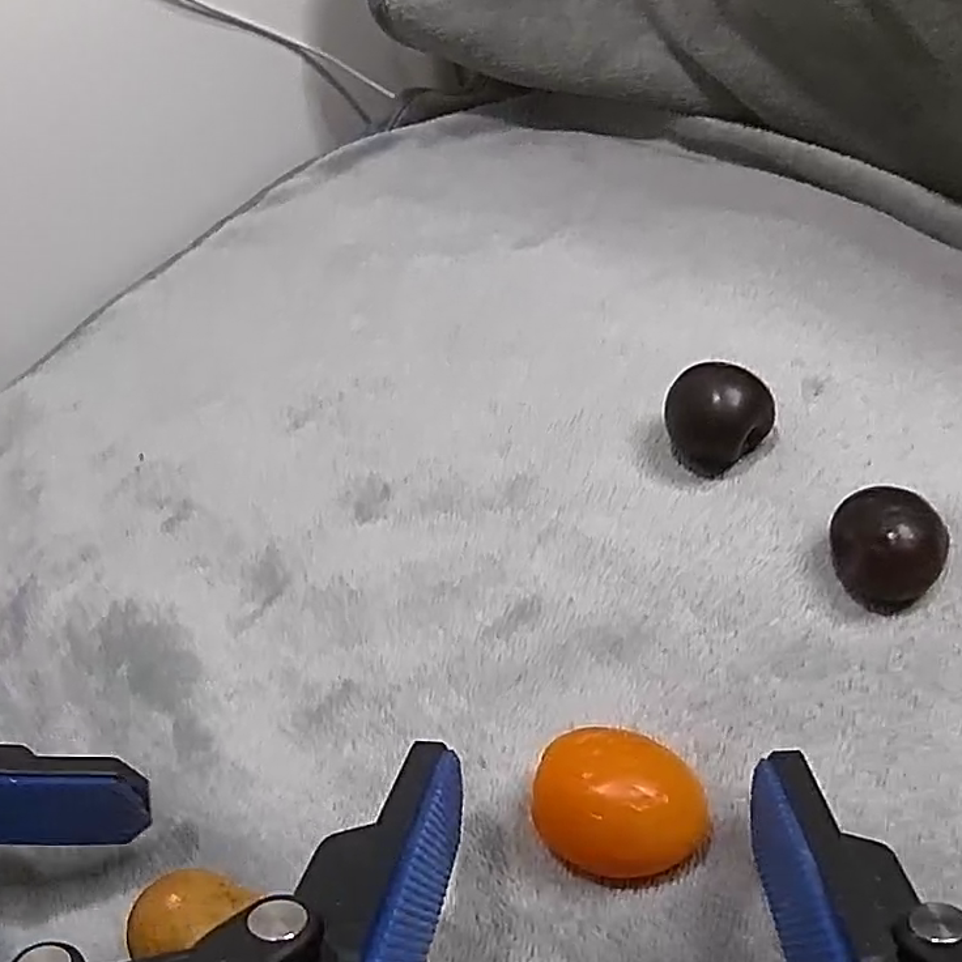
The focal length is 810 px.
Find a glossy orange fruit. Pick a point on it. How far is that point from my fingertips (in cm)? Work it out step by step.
Where the fingertips would meet: pixel (603, 784), depth ~ 12.9 cm
Glossy orange fruit: pixel (617, 803), depth ~ 11.8 cm
Forward = object depth - fingertip depth = 11.8 - 12.9 = -1.1 cm
Right of the fingertips ~ 0.2 cm
Down from the fingertips ~ 0.0 cm
Straight-line distance = sqrt(forward**2 + right**2 + down**2) = sqrt((-1.1)**2 + 0.2**2 + 0.0**2) = 1.1 cm
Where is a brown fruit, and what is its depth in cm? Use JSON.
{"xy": [182, 903], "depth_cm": 10.8}
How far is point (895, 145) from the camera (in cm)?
23.4
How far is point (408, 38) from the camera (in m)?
0.305
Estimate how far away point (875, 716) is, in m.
0.136
